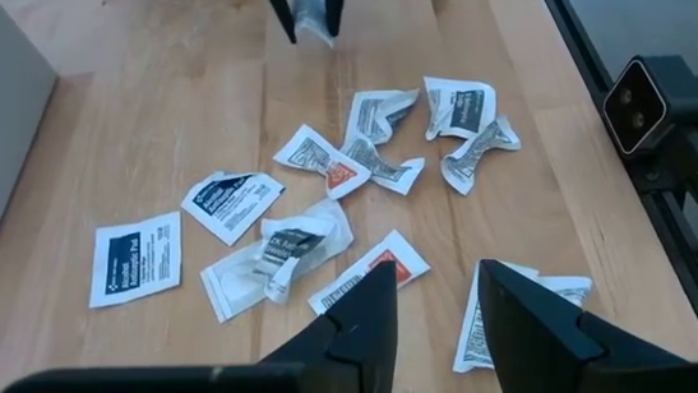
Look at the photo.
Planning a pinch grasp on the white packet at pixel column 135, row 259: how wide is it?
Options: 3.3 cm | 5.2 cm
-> 5.2 cm
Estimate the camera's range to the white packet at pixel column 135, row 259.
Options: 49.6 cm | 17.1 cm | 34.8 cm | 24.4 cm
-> 24.4 cm
